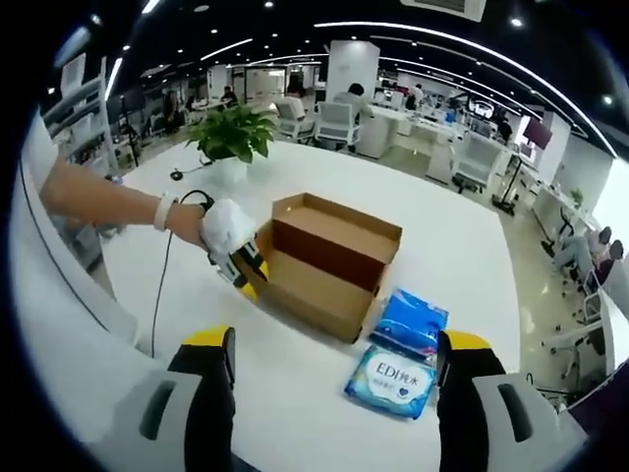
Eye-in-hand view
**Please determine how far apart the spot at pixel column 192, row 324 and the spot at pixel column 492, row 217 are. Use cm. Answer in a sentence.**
It's about 118.6 centimeters.

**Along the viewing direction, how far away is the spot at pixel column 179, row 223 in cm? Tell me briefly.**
26.4 centimeters from the camera.

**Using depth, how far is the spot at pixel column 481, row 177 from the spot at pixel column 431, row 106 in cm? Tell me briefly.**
About 351.8 centimeters, straight-line.

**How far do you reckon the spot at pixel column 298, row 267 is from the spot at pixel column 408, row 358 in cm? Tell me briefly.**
approx 32.0 centimeters

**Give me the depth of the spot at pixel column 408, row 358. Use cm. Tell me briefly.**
Close to 34.1 centimeters.

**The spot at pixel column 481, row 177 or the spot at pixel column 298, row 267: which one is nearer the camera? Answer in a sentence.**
Pretty sure it's the spot at pixel column 298, row 267.

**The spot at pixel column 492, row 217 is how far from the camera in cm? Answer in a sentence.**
I'd estimate 75.4 centimeters.

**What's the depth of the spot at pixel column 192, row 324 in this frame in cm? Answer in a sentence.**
That's 35.3 centimeters.

